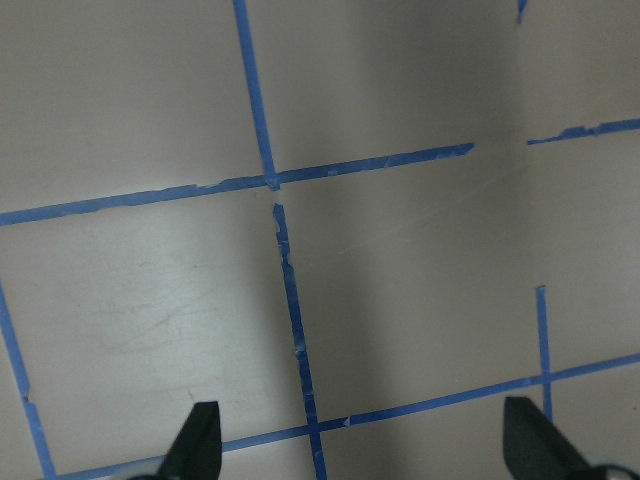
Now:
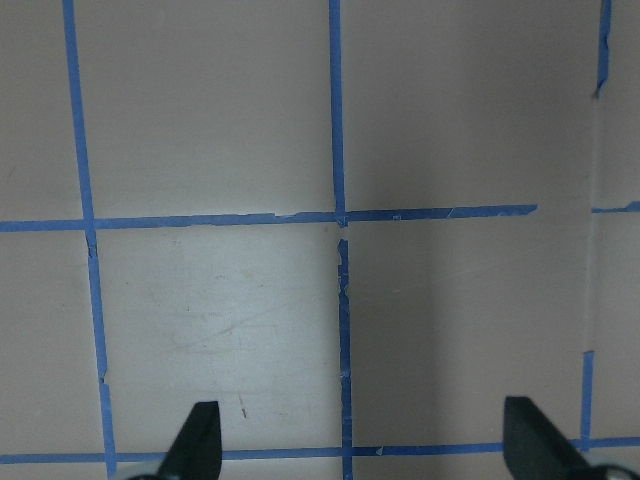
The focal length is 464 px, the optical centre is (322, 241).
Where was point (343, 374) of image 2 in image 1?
[298, 349]
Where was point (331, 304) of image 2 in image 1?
[274, 276]
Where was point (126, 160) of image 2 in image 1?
[11, 143]
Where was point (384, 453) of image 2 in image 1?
[352, 423]
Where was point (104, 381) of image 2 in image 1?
[28, 400]
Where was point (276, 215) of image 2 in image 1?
[198, 186]
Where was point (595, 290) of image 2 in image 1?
[539, 223]
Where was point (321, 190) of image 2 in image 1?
[245, 152]
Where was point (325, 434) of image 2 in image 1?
[287, 414]
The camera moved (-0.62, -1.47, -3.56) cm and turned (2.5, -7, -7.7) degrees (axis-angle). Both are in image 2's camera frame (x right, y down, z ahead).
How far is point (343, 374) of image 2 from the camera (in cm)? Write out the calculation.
Match in image 1: (298, 349)
Lens distortion: small
Without the rotation = (298, 349) rotated by (-2.5, 7, 7.7) degrees = (339, 370)
Shift in x = 339 - 343 = -4 px, too small to triangulate
Depth by eye ≈ 46.1 cm
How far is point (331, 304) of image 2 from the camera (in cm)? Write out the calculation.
Match in image 1: (274, 276)
Lens distortion: small
Without the rotation = (274, 276) rotated by (-2.5, 7, 7.7) degrees = (325, 293)
Shift in y = 293 - 304 = -11 px
Pixels from centre = 293 - 241 = 52 px
Depth = (focal length · move down - pixels from centre · move ahead) / shift = (464 · (-1.47) - 52 · (-3.56)) / (-11) = (-682.08 - (-185.12)) / (-11) = -496.96 / (-11) = 45.2 cm
